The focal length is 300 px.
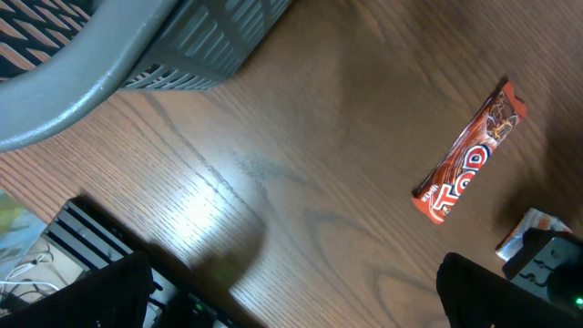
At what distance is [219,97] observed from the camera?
1.191ft

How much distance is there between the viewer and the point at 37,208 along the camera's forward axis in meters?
0.381

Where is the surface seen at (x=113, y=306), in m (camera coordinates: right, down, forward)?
(-0.048, 0.038, 0.077)

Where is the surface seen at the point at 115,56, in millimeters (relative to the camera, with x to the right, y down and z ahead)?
(-56, -34, 92)

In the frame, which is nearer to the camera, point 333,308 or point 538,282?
point 538,282

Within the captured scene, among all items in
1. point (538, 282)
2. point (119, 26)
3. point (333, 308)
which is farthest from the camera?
point (333, 308)

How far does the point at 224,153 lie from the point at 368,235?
212mm

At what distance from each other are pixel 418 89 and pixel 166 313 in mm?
414

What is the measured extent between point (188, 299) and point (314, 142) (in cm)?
25.0

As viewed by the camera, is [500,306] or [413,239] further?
[413,239]

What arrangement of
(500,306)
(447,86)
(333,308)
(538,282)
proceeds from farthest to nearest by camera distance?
(333,308) → (447,86) → (538,282) → (500,306)

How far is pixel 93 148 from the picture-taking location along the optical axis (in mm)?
373

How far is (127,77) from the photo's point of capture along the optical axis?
0.097 meters

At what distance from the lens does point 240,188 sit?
37.6 centimetres

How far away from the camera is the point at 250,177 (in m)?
0.374

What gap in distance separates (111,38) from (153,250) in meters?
0.357

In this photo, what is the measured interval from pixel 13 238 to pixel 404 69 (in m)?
0.541

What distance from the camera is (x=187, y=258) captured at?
1.273ft

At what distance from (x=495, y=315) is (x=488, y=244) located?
0.379 meters

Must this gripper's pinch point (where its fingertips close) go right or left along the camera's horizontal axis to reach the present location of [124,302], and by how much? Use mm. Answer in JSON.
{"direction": "left", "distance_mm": 47}

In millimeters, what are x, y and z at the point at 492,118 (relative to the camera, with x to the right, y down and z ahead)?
(234, -54, 347)

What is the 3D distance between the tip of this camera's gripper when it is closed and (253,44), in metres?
0.261

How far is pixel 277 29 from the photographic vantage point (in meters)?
0.353

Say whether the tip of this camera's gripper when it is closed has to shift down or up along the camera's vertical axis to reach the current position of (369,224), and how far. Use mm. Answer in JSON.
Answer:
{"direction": "down", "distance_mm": 43}

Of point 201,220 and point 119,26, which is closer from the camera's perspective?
point 119,26

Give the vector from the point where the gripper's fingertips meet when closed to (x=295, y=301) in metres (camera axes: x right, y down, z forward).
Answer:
(0.003, 0.148, 0.298)

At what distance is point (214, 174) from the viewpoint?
37.5cm
